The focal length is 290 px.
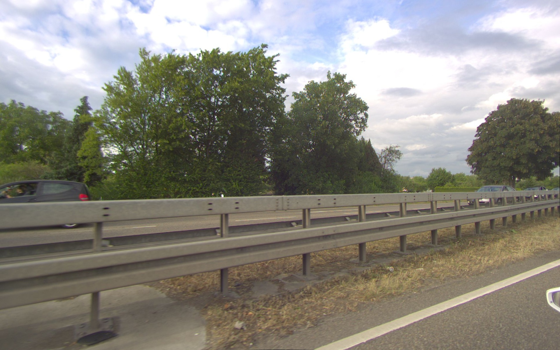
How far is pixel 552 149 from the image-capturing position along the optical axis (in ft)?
130

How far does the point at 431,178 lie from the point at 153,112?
262ft

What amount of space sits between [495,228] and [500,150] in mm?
43763

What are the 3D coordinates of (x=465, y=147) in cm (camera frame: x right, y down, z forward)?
(2997, -469, 4691)

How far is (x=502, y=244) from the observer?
653 cm

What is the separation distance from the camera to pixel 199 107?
17.0m

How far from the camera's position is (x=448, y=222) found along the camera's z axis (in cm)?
631

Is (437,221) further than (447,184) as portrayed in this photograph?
No

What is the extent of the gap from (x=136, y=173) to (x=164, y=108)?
387cm

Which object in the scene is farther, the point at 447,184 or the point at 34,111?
the point at 447,184

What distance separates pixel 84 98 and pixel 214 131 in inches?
501

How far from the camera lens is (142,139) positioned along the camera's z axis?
1619 centimetres

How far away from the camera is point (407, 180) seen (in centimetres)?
7272

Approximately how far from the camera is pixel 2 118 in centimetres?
4112

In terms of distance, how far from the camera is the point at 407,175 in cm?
7307

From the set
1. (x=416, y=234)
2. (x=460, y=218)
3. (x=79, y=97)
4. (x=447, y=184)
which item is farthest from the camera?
(x=447, y=184)

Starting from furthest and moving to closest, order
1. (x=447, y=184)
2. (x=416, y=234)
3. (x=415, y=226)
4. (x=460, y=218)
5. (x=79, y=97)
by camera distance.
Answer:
(x=447, y=184), (x=79, y=97), (x=416, y=234), (x=460, y=218), (x=415, y=226)

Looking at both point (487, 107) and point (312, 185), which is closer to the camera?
point (312, 185)

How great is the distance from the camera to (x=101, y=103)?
52.1ft

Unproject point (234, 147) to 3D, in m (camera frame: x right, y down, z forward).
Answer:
(-3.26, -1.96, 19.88)

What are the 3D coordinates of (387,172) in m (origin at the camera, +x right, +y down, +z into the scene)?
(9.99, -0.46, 27.34)

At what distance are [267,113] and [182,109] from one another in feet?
18.5

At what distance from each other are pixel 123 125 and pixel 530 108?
163ft
